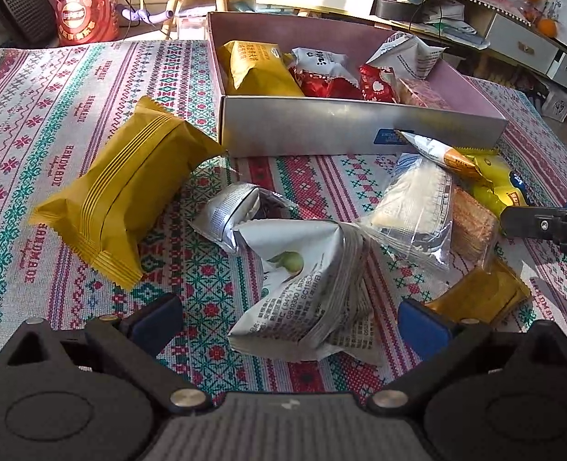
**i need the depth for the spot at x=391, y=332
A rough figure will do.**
It's about 16 centimeters away.

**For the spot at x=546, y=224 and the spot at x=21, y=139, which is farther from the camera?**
The spot at x=21, y=139 is further.

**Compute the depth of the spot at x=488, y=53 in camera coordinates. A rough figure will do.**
Maybe 111 centimeters.

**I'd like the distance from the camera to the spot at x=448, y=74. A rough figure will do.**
Roughly 31 centimeters from the viewpoint.

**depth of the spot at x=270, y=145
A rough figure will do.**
The depth is 22 centimeters.

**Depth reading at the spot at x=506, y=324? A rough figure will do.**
The camera is 17 centimeters from the spot at x=506, y=324.

